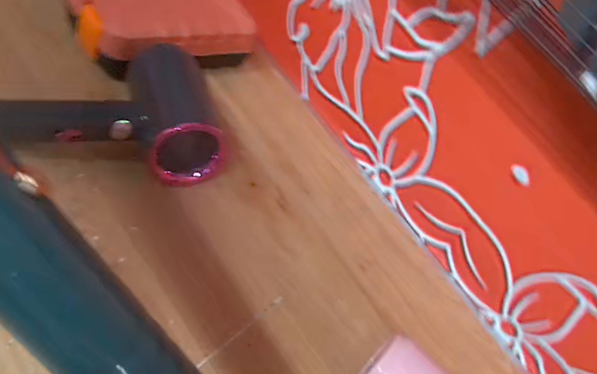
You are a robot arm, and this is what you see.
[request] Is the gap between the camera and the spot at (461,3) smaller than 30 centimeters?
[reply] no
[request] What distance is the spot at (205,203) from the camera at? Tell me briefly.
[reply] 50.6 centimeters or so.
[request] Estimate the camera's range to the spot at (119,199). Tell me briefly.
[reply] Maybe 46.8 centimeters.
[request] What's the depth to the spot at (398,10)? Tell me briefly.
[reply] 60.3 centimeters, roughly.
[request] Range to the spot at (178,107)? Tell me briefly.
[reply] Maybe 47.1 centimeters.
[request] How far away does the spot at (264,119) sit from the point where this was shot? Answer in a sentence.
[reply] Its depth is about 62.9 centimeters.
[request] Depth of the spot at (391,62) from the viewer? Answer in a sentence.
[reply] It's about 62.1 centimeters away.
[request] How far is the spot at (461,3) from the spot at (178,107)? Answer in a sentence.
[reply] They're about 31.0 centimeters apart.
